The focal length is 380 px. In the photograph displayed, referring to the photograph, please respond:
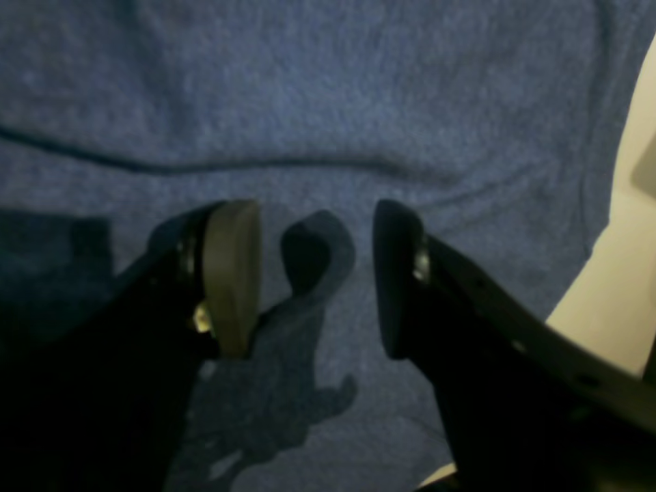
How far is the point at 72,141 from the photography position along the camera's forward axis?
96 millimetres

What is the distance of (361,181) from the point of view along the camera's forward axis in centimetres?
12.2

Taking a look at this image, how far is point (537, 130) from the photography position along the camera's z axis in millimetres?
173

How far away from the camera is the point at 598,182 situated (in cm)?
21.3

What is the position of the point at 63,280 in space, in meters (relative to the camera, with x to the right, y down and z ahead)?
(-0.071, 0.009, 0.102)

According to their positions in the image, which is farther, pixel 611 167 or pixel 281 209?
pixel 611 167

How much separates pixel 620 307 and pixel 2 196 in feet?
1.227

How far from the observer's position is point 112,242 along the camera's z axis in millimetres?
98

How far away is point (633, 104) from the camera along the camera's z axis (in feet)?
0.711

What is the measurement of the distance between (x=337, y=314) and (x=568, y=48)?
0.164 m

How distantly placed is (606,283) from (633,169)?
0.263 feet

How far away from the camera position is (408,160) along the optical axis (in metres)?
0.136

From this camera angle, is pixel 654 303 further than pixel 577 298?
Yes

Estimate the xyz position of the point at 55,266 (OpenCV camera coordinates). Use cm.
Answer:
(-7.3, 0.6, 10.2)

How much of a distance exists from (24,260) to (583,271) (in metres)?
0.276

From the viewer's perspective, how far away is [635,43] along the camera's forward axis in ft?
0.642

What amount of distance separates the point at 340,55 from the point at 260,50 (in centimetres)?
2.7

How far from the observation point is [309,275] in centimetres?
12.1

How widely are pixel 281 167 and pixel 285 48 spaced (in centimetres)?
3.5

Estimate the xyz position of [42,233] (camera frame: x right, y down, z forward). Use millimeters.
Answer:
(-75, -3, 99)

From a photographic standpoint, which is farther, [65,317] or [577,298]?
[577,298]

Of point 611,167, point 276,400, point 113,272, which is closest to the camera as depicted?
point 113,272

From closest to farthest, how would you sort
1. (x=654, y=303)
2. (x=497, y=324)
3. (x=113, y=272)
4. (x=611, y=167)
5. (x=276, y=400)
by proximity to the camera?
1. (x=497, y=324)
2. (x=113, y=272)
3. (x=276, y=400)
4. (x=611, y=167)
5. (x=654, y=303)
